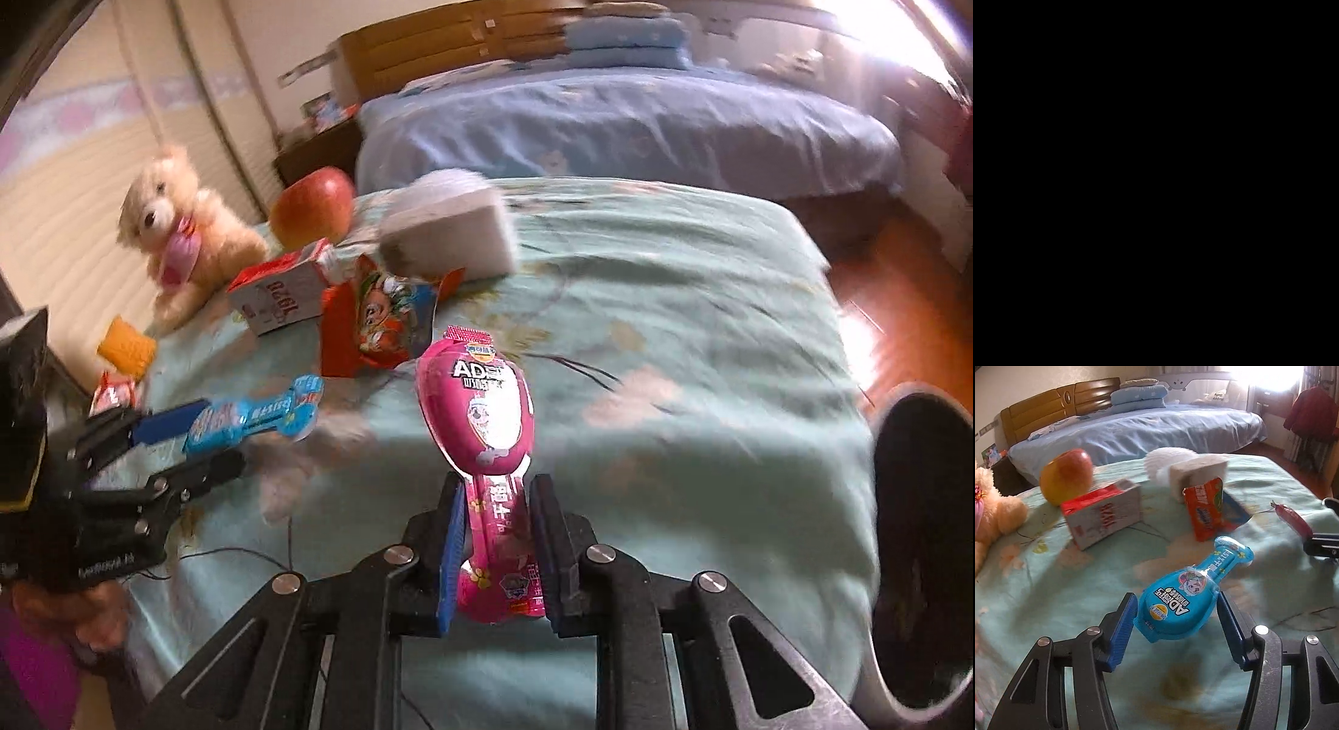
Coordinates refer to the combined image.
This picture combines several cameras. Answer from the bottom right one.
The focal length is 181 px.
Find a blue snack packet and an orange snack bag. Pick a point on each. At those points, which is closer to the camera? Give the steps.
Blue snack packet: at (1189, 598), depth ≈ 10.8 cm
Orange snack bag: at (1207, 507), depth ≈ 17.6 cm
Depths: 10.8 < 17.6
Closer to the camera: blue snack packet
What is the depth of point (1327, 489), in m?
1.25
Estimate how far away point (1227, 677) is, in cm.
9.9
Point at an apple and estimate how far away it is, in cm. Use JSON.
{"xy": [1067, 481], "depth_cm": 20.1}
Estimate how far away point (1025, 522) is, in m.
0.22
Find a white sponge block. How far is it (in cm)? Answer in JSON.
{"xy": [1198, 475], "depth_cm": 20.6}
